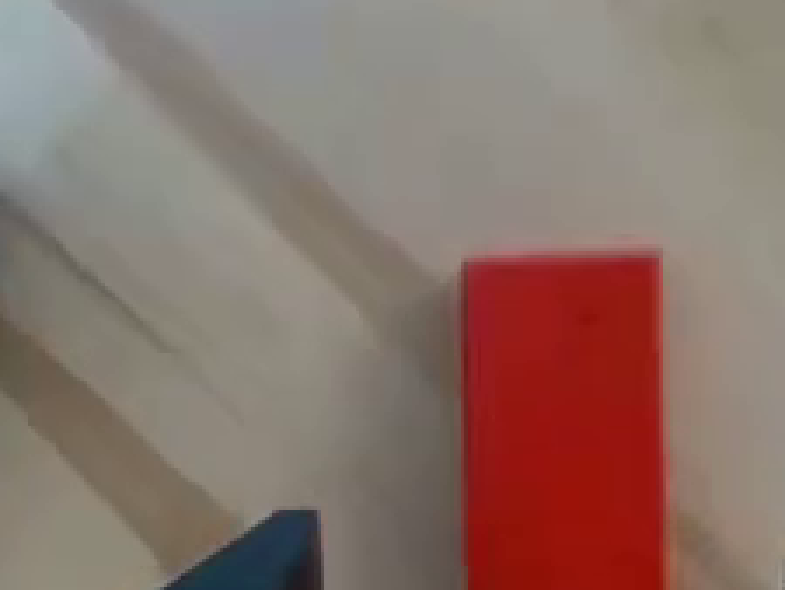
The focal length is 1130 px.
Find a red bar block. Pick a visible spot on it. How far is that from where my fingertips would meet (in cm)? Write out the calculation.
Where the fingertips would meet: at (566, 552), depth ≈ 10.9 cm
Red bar block: at (566, 567), depth ≈ 13.9 cm
Forward = object depth - fingertip depth = 13.9 - 10.9 = 3.0 cm
Right of the fingertips ≈ 0.3 cm
Down from the fingertips ≈ 0.7 cm
Straight-line distance = √(forward² + right² + down²) = √(3.0² + 0.3² + 0.7²) = 3.1 cm
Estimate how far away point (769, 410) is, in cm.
15.7
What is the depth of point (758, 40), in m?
0.16
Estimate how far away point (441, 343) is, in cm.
15.9
